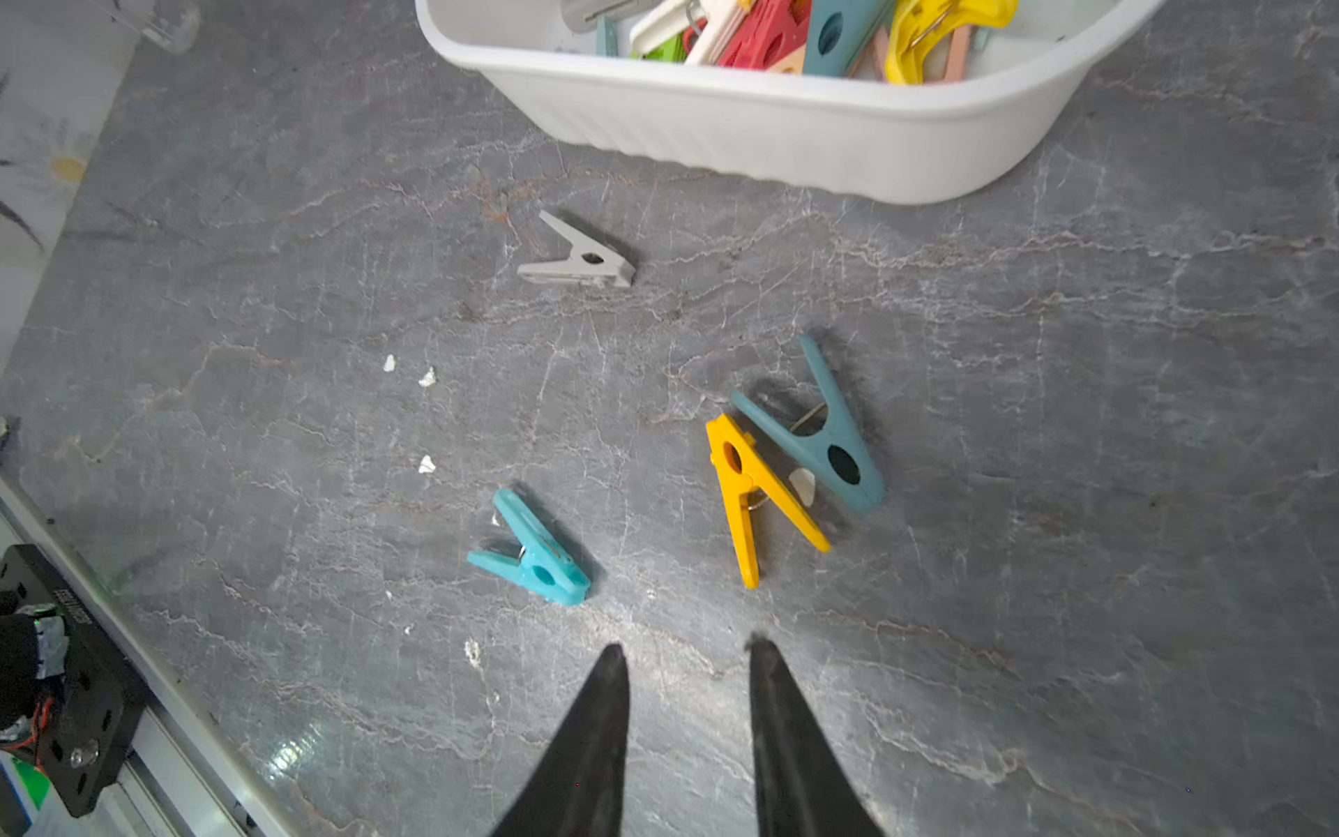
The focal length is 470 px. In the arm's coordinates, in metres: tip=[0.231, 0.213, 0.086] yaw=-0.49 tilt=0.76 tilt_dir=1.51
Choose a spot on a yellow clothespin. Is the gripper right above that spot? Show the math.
Yellow clothespin: at (746, 475)
Spot straight below the gripper: (761, 609)
Gap right in the image ≈ -0.002 m
Gap up in the image ≈ 0.043 m
Image right, in the arm's axes = (cos(yaw), sin(yaw)) = (cos(-0.49), sin(-0.49)) = (0.882, -0.471)
Image up, in the arm's axes = (-sin(yaw), cos(yaw)) = (0.471, 0.882)
Move = gap right · image right + gap up · image up = -0.002 · (0.882, -0.471) + 0.043 · (0.471, 0.882) = (0.018, 0.039) m
Goal = tip + move = (0.231, 0.213) + (0.018, 0.039) = (0.249, 0.252) m
Distance to move = √(0.018² + 0.039²) = 0.043 m
Lined up (within 0.02 m)? 0.043 ≥ 0.02, so no
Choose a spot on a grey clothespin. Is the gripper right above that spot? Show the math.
Grey clothespin: at (593, 266)
Spot straight below the gripper: (761, 609)
Gap right in the image ≈ -0.065 m
Gap up in the image ≈ 0.126 m
Image right, in the arm's axes = (cos(yaw), sin(yaw)) = (cos(-0.49), sin(-0.49)) = (0.882, -0.471)
Image up, in the arm's axes = (-sin(yaw), cos(yaw)) = (0.471, 0.882)
Move = gap right · image right + gap up · image up = -0.065 · (0.882, -0.471) + 0.126 · (0.471, 0.882) = (0.002, 0.142) m
Goal = tip + move = (0.231, 0.213) + (0.002, 0.142) = (0.233, 0.355) m
Distance to move = √(0.002² + 0.142²) = 0.142 m
Lined up (within 0.02 m)? 0.142 ≥ 0.02, so no
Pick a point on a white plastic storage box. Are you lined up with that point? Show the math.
White plastic storage box: at (881, 141)
Spot straight below the gripper: (761, 609)
Gap right in the image ≈ 0.046 m
Gap up in the image ≈ 0.123 m
Image right, in the arm's axes = (cos(yaw), sin(yaw)) = (cos(-0.49), sin(-0.49)) = (0.882, -0.471)
Image up, in the arm's axes = (-sin(yaw), cos(yaw)) = (0.471, 0.882)
Move = gap right · image right + gap up · image up = 0.046 · (0.882, -0.471) + 0.123 · (0.471, 0.882) = (0.099, 0.087) m
Goal = tip + move = (0.231, 0.213) + (0.099, 0.087) = (0.330, 0.300) m
Distance to move = √(0.099² + 0.087²) = 0.132 m
Lined up (within 0.02 m)? 0.132 ≥ 0.02, so no
